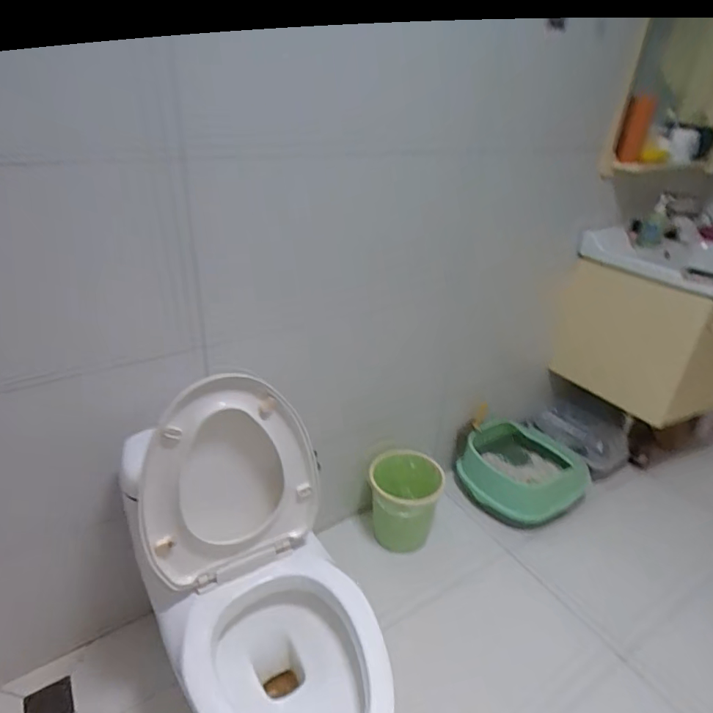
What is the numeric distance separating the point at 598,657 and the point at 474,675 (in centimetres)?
31.7

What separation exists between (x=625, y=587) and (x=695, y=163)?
1219 mm

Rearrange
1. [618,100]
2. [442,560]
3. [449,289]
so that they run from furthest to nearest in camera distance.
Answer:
[449,289]
[442,560]
[618,100]

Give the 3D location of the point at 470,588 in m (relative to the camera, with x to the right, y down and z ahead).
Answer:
(0.334, 0.679, 1.437)

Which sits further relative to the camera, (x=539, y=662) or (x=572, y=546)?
(x=572, y=546)

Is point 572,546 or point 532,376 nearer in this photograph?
point 572,546

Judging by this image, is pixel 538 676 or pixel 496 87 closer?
pixel 496 87

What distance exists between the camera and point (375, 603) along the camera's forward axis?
55.10 inches

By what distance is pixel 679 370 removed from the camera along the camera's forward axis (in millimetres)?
1493

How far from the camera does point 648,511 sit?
5.269 feet

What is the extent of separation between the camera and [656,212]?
1473mm

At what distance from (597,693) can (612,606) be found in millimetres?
252

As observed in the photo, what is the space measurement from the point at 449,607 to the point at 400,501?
320 millimetres

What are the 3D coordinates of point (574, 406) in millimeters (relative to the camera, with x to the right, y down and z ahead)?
(808, 186, 1818)

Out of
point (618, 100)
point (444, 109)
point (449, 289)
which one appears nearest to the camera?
point (444, 109)

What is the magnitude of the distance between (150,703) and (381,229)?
1.280 m

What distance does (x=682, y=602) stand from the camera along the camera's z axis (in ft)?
4.486

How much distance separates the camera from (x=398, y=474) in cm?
155.7

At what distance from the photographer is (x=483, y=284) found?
1.707 m

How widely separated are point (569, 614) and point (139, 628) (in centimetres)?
113.2

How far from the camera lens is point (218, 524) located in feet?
3.214

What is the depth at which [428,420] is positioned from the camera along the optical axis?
166.3 centimetres

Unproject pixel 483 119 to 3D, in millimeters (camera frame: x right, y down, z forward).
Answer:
(265, -495, 1028)
